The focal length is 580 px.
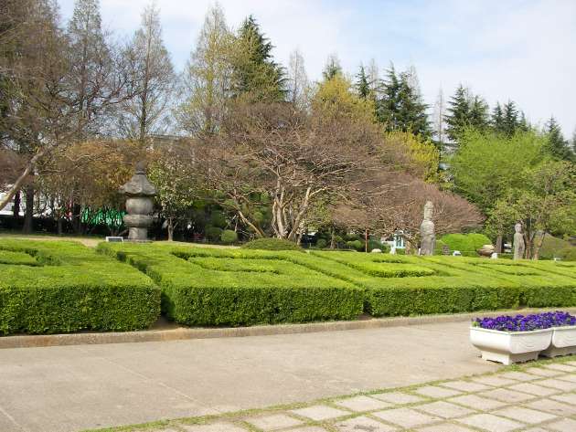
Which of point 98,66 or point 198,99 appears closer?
point 98,66

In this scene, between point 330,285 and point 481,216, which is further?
point 481,216

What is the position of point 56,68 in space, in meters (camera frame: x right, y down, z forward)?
(-5.22, -3.33, 13.16)

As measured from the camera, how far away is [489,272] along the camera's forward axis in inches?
634

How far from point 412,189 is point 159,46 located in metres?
17.9

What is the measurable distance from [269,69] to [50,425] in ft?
123

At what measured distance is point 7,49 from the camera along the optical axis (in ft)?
40.2

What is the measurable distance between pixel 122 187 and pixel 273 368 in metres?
11.2

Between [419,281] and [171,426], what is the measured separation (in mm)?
8952

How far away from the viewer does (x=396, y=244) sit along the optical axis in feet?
157

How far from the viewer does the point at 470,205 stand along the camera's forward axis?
37.1 meters

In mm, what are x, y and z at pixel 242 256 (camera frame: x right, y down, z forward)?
(-1014, 901, 13094)

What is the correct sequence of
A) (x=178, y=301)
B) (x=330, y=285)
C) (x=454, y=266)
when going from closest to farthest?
(x=178, y=301)
(x=330, y=285)
(x=454, y=266)

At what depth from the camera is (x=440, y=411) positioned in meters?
5.27

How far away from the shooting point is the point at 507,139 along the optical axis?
50219 millimetres

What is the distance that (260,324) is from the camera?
9.44 m

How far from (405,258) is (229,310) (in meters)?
8.60

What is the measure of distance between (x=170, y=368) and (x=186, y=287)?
2301 mm

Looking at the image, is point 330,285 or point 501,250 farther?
point 501,250

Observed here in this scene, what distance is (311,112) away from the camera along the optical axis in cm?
3192

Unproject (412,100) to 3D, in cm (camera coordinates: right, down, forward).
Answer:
(1042, -962, 4878)

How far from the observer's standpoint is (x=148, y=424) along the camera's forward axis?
446 cm

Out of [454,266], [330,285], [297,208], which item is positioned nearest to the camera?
[330,285]
